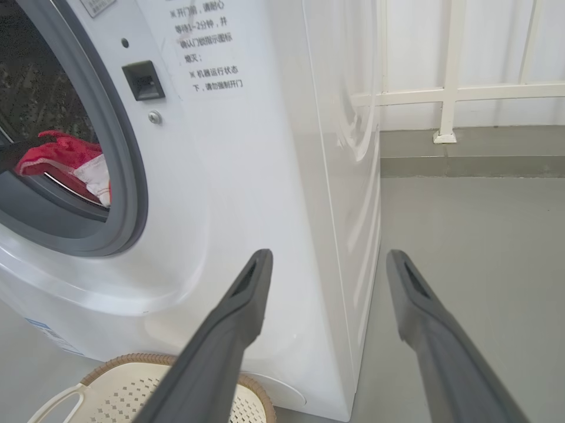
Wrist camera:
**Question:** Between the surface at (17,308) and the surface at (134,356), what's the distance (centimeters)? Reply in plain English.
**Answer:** Estimated: 28.3 centimetres.

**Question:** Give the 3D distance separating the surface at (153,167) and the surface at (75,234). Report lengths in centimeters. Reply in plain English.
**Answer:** Somewhere around 20.2 centimetres.

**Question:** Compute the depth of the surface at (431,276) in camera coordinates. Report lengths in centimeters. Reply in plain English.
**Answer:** Estimated at 59.5 centimetres.

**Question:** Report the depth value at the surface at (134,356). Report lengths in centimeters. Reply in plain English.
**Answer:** Maybe 41.8 centimetres.

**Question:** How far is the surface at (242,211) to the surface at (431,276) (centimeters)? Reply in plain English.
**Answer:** 55.0 centimetres

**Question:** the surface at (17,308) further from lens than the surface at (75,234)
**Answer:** yes

